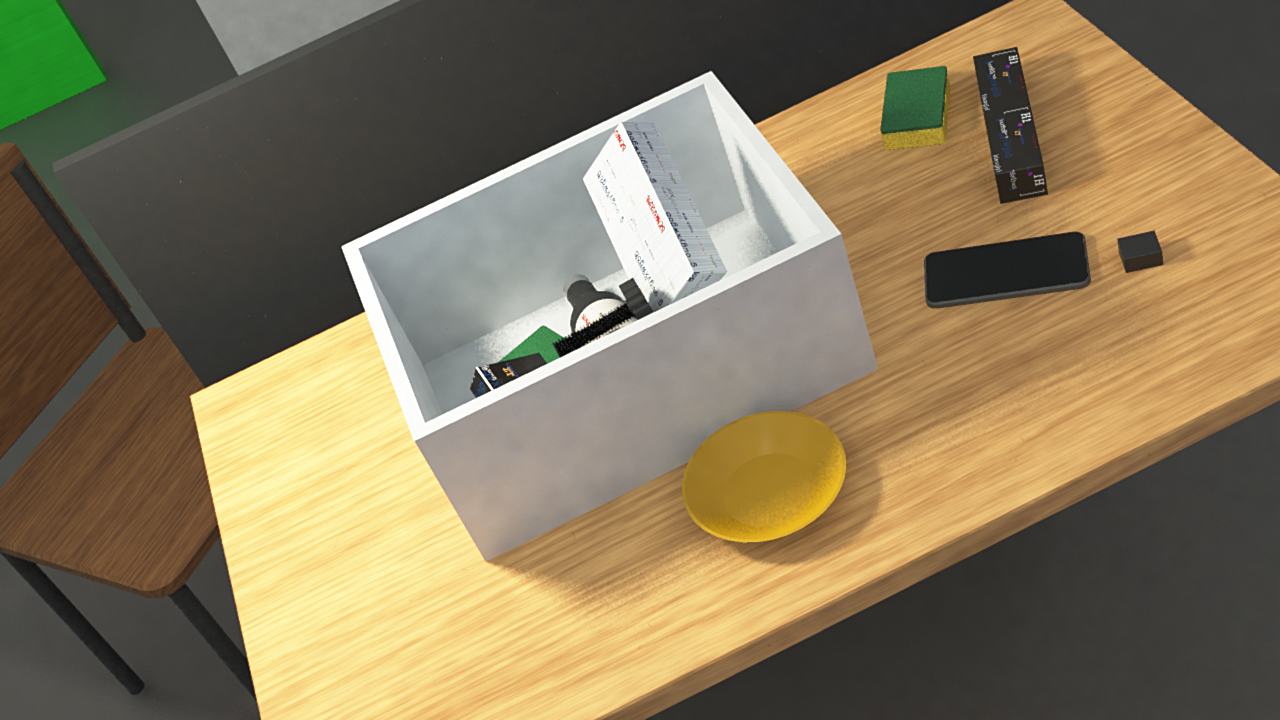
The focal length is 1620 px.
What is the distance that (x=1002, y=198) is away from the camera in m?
1.58

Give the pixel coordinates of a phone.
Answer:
(1006, 270)

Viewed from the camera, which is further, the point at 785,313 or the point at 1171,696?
the point at 1171,696

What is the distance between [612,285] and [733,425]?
0.28 m

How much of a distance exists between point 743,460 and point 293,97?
0.65 meters

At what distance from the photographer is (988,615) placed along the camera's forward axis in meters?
2.32

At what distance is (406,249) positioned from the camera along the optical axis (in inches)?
62.12

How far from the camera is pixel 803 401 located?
147.8 centimetres

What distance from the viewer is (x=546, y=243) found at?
5.352 ft

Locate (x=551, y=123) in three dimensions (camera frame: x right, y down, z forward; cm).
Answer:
(-10.1, -27.1, 185.0)

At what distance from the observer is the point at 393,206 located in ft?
6.05

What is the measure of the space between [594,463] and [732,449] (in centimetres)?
12.5

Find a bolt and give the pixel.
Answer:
[609,321]

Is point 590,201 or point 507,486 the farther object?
point 590,201

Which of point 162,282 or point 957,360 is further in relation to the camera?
point 162,282

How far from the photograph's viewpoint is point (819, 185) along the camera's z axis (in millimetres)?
1690

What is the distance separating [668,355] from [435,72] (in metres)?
0.54

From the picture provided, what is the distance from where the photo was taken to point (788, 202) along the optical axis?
1.45 metres

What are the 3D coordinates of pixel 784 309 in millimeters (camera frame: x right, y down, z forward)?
(125, -44, 1401)
